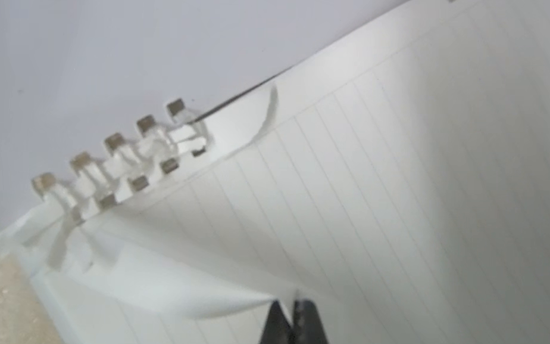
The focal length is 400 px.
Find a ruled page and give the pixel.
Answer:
(466, 185)

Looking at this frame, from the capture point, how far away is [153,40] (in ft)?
0.370

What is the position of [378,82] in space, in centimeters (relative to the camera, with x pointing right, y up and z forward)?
(3.5, 2.8, 12.9)

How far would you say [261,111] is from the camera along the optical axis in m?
0.124

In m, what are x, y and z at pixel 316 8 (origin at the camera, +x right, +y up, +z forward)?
(0.014, 0.051, 0.127)

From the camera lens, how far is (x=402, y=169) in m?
0.134

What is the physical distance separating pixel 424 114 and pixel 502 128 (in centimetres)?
3.2

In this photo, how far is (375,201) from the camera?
0.133m

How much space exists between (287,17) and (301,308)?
0.262ft

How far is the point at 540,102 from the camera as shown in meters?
0.145

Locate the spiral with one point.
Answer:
(121, 160)

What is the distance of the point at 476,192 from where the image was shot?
5.54 inches

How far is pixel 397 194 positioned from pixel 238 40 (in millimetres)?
70

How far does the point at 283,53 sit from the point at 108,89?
0.055 m

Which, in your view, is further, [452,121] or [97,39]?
[452,121]

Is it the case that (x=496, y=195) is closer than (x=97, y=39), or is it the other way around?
(x=97, y=39)

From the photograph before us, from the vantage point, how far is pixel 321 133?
0.127 m

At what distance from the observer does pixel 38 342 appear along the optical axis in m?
0.142
